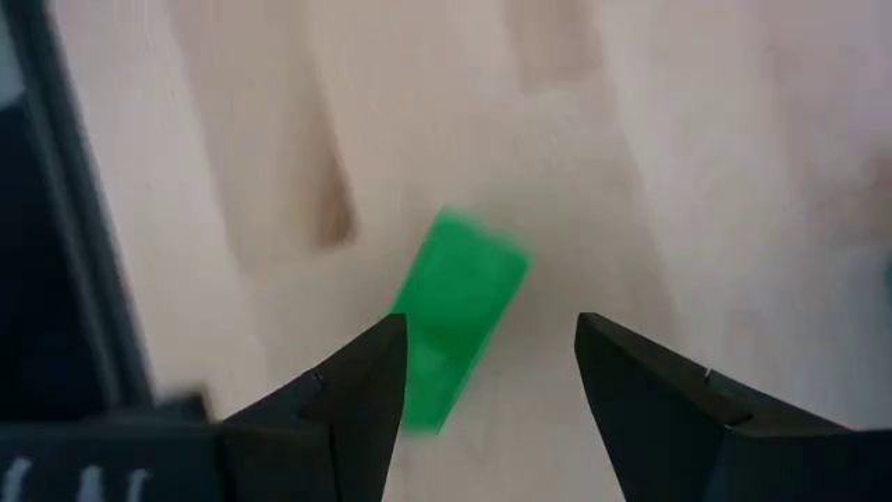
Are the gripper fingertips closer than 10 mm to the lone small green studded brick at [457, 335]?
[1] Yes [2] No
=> 2
